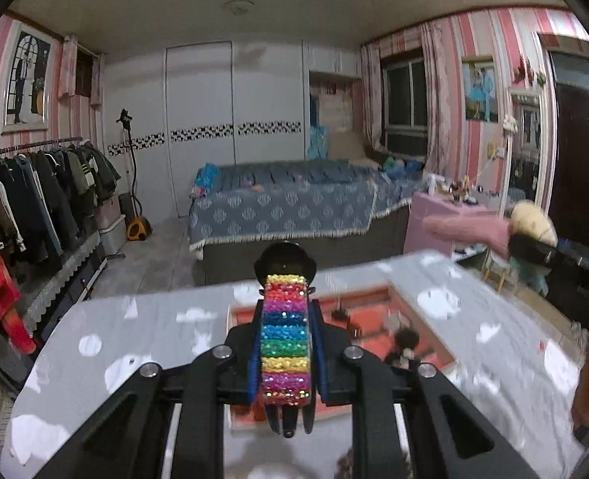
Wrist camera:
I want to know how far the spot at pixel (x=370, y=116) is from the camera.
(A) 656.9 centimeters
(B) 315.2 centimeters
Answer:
B
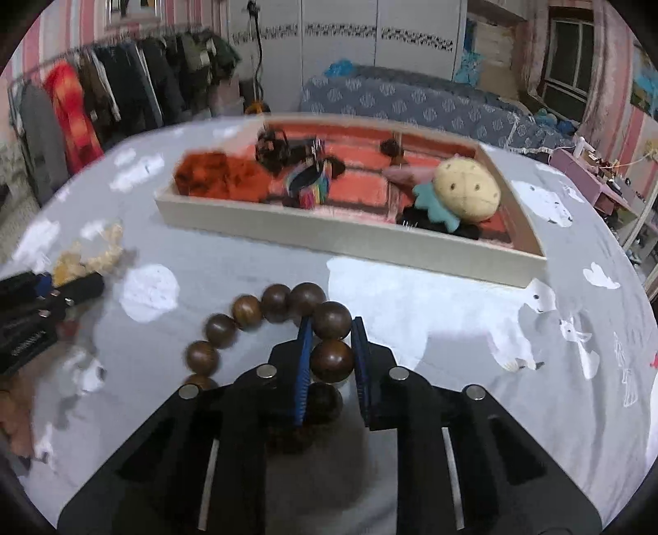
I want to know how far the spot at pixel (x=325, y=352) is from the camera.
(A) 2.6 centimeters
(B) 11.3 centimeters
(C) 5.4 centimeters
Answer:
B
